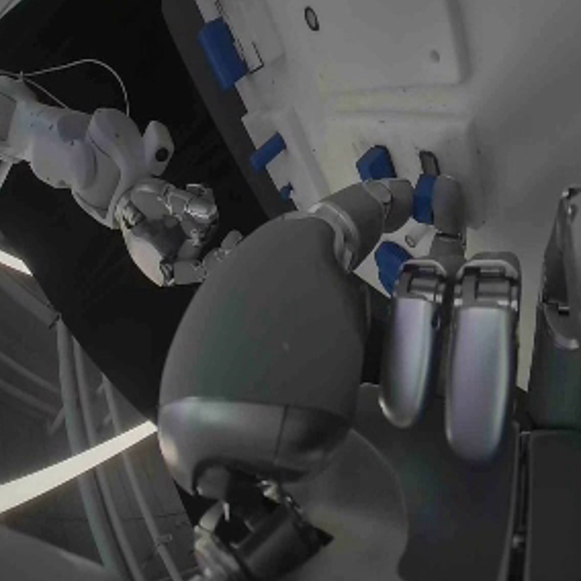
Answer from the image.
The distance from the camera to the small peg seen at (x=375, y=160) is 13.6 centimetres.
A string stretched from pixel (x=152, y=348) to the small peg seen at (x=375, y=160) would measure 152.1 centimetres.
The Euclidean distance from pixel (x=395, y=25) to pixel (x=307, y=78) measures 10.6 centimetres.
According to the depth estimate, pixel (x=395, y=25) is 7.9 centimetres from the camera.
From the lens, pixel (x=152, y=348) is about 140.6 centimetres away.
